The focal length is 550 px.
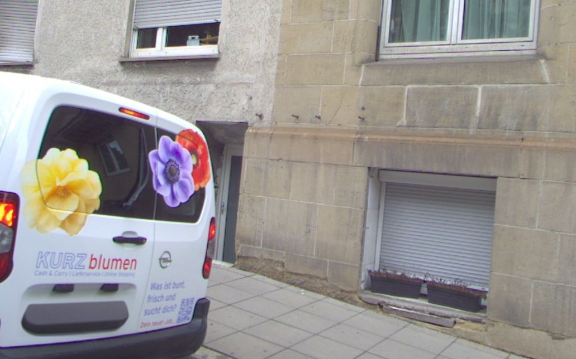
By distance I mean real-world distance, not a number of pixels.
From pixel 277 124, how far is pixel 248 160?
0.58 m

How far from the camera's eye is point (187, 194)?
3203mm

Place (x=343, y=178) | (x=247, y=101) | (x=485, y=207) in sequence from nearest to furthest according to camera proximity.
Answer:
1. (x=485, y=207)
2. (x=343, y=178)
3. (x=247, y=101)

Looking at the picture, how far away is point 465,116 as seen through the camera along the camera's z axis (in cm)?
580

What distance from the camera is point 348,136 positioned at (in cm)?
643

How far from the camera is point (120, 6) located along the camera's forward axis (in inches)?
342

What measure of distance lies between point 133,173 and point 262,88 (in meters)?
3.20

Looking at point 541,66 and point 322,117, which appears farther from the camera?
point 322,117

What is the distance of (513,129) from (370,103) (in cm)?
160

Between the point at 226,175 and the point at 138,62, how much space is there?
5.46m

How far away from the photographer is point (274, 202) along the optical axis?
272 inches

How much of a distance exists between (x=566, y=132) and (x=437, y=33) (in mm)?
1992

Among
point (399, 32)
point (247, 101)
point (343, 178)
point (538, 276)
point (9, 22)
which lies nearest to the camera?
point (538, 276)

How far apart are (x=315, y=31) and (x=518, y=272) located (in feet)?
11.6

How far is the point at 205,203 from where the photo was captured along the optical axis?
3.35 m

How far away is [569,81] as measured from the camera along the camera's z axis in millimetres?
5291

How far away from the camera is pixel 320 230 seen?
6.53 meters

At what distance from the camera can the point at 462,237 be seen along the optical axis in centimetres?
610

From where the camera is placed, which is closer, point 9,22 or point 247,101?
point 247,101

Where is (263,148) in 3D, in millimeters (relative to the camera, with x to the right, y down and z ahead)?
(-300, -387, 7011)

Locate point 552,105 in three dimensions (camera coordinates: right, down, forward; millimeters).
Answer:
(2608, -705, 5371)

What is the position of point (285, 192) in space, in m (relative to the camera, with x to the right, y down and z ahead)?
(-0.03, 0.15, 6.83)

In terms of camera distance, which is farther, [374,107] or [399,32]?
[399,32]
